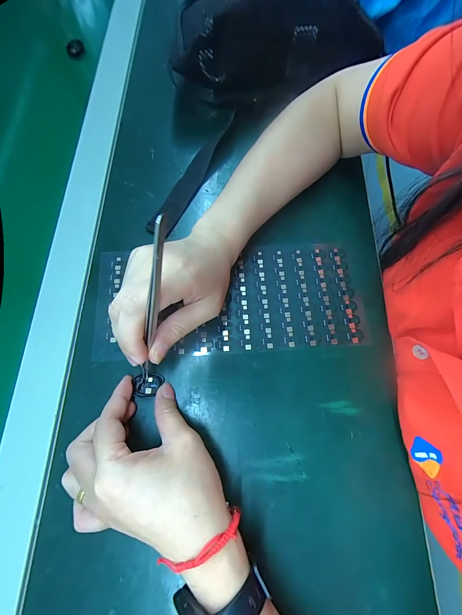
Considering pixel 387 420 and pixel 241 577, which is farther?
pixel 387 420

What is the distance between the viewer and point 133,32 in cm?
37.9

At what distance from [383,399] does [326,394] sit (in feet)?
0.17

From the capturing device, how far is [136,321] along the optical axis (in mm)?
165

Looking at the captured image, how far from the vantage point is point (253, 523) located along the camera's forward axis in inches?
8.13

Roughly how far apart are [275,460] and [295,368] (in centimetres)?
7.9

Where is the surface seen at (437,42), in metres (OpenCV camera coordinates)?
(0.151, -0.194, 0.195)

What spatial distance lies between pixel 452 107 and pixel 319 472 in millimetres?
295

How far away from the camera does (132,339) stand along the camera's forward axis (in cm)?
17.0

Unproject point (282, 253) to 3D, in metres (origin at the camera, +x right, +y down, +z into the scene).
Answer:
(0.055, -0.057, 0.283)

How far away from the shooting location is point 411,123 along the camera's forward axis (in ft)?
0.70

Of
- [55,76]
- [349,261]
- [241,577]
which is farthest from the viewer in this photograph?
[55,76]

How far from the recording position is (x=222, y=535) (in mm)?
157

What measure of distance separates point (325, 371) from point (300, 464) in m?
0.08

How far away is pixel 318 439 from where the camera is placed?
0.748 ft

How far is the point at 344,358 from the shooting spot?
0.822 ft

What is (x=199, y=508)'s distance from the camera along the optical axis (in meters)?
0.16

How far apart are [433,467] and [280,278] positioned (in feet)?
0.63

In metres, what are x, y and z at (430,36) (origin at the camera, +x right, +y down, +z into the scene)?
(0.150, -0.204, 0.200)

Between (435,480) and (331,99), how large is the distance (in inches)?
13.46

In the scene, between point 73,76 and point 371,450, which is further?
point 73,76

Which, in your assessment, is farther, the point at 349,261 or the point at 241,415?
the point at 349,261

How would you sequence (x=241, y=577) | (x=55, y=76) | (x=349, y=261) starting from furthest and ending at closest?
(x=55, y=76), (x=349, y=261), (x=241, y=577)
